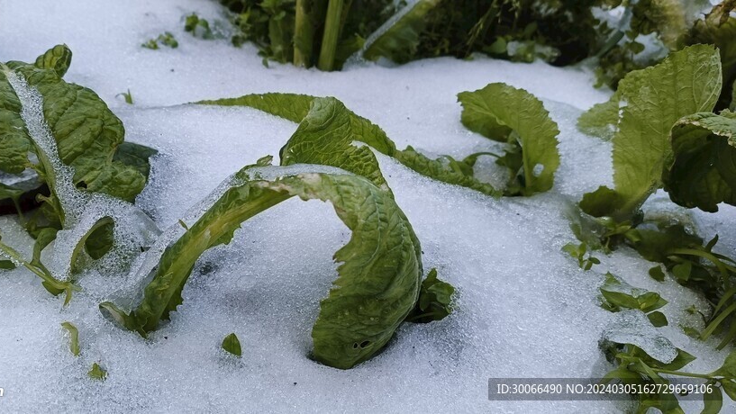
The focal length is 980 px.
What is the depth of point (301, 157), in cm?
68.1
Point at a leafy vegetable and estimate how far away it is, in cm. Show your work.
Position in the image: (360, 261)
Opposite edges: (104, 302), (419, 264)
Size in pixels = sqrt((419 - 104)**2 + (302 - 264)**2) = 317 px
Physical size ~ 20.0 cm
Distance from the camera = focal length * physical size / size in pixels = 980 * 20.0 / 317 = 61.8 cm
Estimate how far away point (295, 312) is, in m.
0.703
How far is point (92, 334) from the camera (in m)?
0.660
